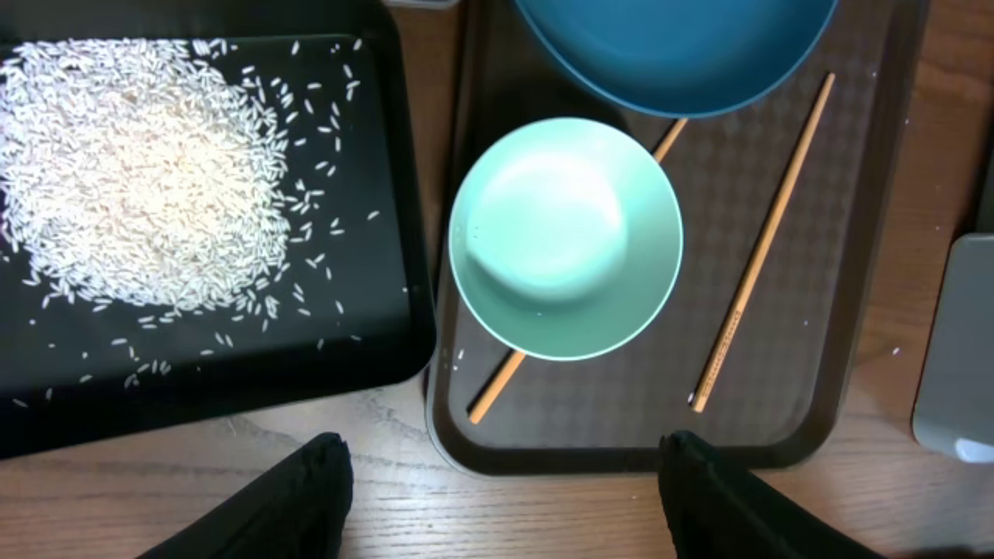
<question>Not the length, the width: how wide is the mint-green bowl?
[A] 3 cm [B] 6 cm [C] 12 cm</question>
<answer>[C] 12 cm</answer>
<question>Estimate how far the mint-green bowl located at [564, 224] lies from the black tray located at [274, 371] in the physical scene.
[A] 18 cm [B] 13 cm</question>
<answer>[A] 18 cm</answer>
